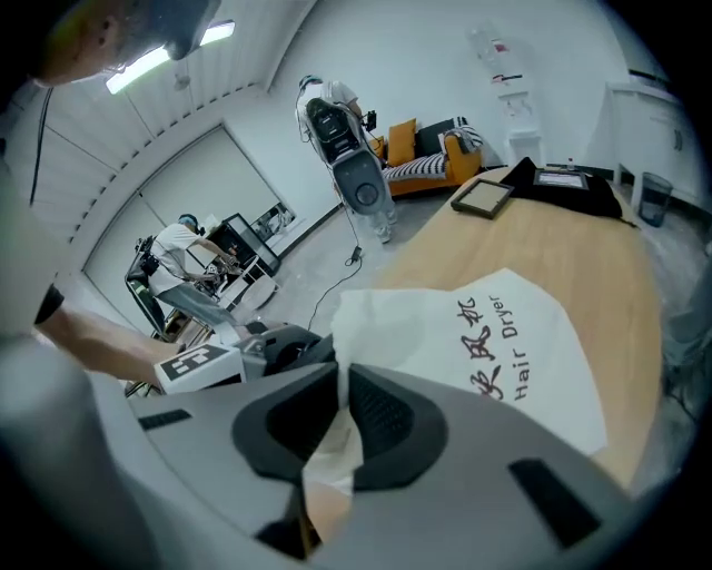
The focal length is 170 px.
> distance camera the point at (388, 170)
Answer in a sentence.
From the look of it, the point at (388, 170) is 5.0 feet from the camera.
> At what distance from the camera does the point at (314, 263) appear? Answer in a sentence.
In this image, the depth of the point at (314, 263) is roughly 6.0 feet.
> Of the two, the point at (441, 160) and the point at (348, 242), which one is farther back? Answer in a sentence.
Checking the point at (441, 160) against the point at (348, 242), the farther from the camera turns out to be the point at (348, 242).
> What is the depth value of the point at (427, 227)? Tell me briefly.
The scene depth at the point at (427, 227) is 1.2 feet.
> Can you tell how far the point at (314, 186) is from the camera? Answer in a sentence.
From where the picture was taken, the point at (314, 186) is about 8.9 feet away.
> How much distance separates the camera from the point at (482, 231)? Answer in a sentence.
The camera sees the point at (482, 231) at a depth of 0.9 feet.
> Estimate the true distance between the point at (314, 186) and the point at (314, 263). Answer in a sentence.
Taking depth into account, the point at (314, 186) and the point at (314, 263) are 5.8 feet apart.
